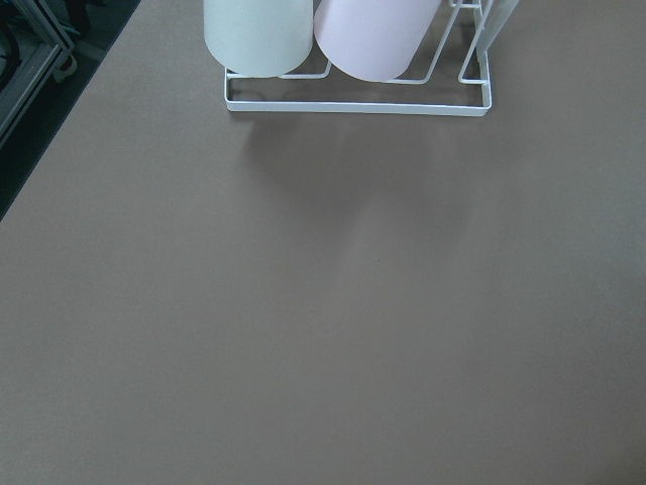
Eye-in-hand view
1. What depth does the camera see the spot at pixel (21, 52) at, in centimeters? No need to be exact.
118 cm
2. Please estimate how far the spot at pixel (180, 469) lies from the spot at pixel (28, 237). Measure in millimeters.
209 mm
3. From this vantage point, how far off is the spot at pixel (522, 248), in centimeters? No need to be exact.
39 cm
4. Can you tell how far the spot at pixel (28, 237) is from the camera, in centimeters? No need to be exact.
36 cm
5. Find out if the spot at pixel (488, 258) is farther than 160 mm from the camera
yes
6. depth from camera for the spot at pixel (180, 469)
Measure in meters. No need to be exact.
0.33 m
